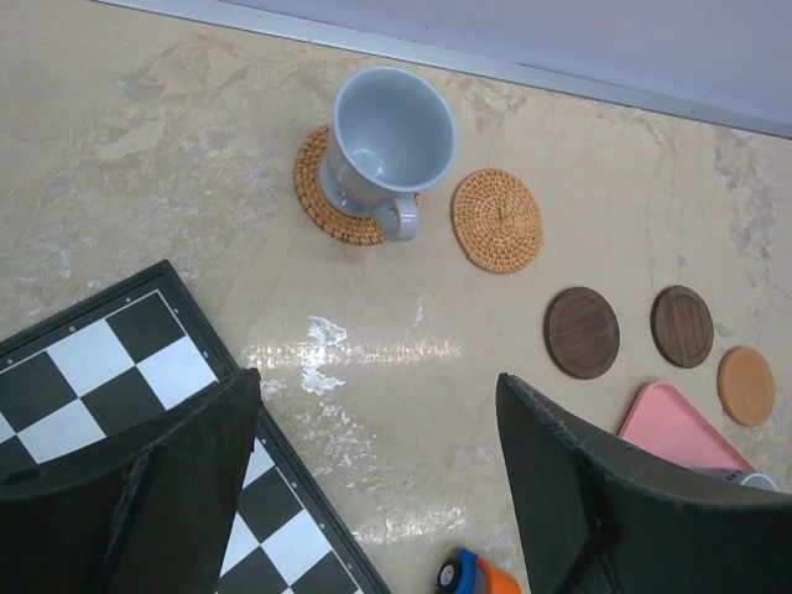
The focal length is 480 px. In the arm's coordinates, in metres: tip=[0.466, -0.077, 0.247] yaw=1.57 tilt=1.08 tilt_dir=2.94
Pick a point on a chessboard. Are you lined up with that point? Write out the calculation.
Chessboard: at (116, 359)
Going straight down, the gripper lands at: (279, 390)
Offset right in the picture ≈ -0.105 m
Offset up in the picture ≈ 0.017 m
Picture right, in the arm's axes = (cos(yaw), sin(yaw)) = (cos(1.57), sin(1.57)) = (0.001, 1.000)
Picture up, in the arm's axes = (-sin(yaw), cos(yaw)) = (-1.000, 0.001)
Move = offset right × picture right + offset up × picture up = -0.105 × (0.001, 1.000) + 0.017 × (-1.000, 0.001) = (-0.017, -0.105) m
Target = tip + move = (0.466, -0.077) + (-0.017, -0.105) = (0.449, -0.182) m
Distance to move = √((-0.017)² + (-0.105)²) = 0.106 m
Lined up (within 0.02 m)? 0.106 ≥ 0.02, so no
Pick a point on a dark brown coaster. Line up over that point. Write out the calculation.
Dark brown coaster: at (582, 324)
Going straight down, the gripper lands at: (279, 390)
Offset right in the picture ≈ 0.283 m
Offset up in the picture ≈ 0.064 m
Picture right, in the arm's axes = (cos(yaw), sin(yaw)) = (cos(1.57), sin(1.57)) = (0.001, 1.000)
Picture up, in the arm's axes = (-sin(yaw), cos(yaw)) = (-1.000, 0.001)
Move = offset right × picture right + offset up × picture up = 0.283 × (0.001, 1.000) + 0.064 × (-1.000, 0.001) = (-0.064, 0.283) m
Target = tip + move = (0.466, -0.077) + (-0.064, 0.283) = (0.402, 0.206) m
Distance to move = √((-0.064)² + 0.283²) = 0.290 m
Lined up before the move (within 0.02 m)? 0.290 ≥ 0.02, so no
